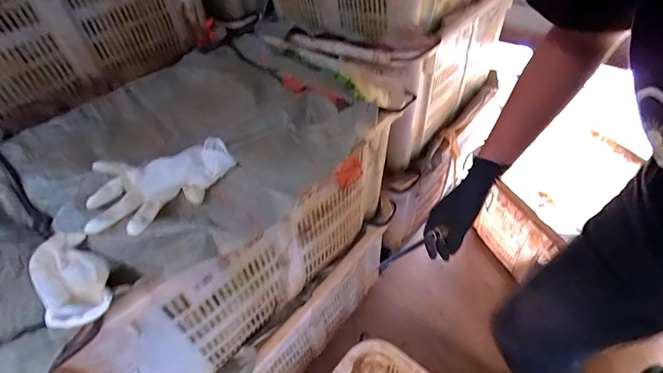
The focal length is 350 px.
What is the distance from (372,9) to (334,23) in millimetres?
99

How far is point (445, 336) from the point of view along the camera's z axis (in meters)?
1.21

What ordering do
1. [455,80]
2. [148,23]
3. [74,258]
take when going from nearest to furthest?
[74,258] → [148,23] → [455,80]

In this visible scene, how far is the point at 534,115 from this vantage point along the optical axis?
0.47m

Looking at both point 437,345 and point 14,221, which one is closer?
point 14,221

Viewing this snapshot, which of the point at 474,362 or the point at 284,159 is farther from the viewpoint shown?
the point at 474,362

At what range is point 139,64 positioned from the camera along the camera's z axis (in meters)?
0.82

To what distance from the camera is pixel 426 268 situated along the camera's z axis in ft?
4.48

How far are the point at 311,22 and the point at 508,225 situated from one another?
3.163 ft

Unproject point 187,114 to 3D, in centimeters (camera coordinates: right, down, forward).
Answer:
(-31.5, -15.7, 75.5)

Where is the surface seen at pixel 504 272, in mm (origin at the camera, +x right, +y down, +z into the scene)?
(660, 330, 1321)

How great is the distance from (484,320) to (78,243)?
1247 millimetres

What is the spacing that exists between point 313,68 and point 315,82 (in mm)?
62

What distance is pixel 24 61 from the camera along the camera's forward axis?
648mm

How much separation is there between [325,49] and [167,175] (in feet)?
1.59

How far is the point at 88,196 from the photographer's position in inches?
19.09

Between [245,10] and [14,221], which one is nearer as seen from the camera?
[14,221]

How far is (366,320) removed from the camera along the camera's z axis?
125.2 cm

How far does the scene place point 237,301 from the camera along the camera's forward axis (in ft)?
1.83

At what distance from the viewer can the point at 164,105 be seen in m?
0.75

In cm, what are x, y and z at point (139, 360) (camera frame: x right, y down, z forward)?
(-25.8, 23.3, 46.4)

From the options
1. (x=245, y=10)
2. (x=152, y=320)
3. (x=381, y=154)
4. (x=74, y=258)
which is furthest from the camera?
(x=245, y=10)

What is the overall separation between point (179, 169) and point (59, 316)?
22.0 centimetres
